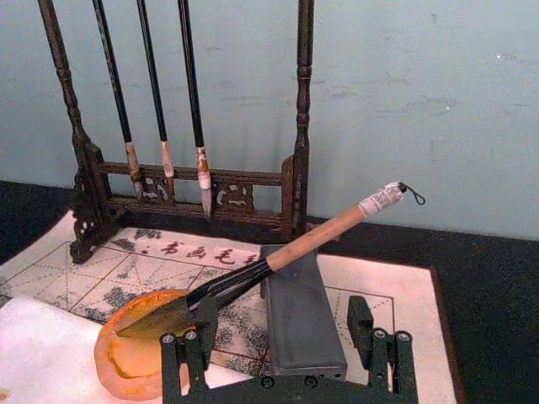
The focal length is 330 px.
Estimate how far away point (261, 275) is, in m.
0.26
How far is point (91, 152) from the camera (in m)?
0.37
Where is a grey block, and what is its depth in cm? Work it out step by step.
Pixel: (299, 316)
Edges: (268, 328), (331, 311)
Size in pixels = √((331 - 268)² + (328 - 311)²) = 65 px
Actual size ≈ 4.5 cm
Depth = focal length · actual size / size in pixels = 330 · 4.5 / 65 = 22.8 cm
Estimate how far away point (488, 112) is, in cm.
35.7
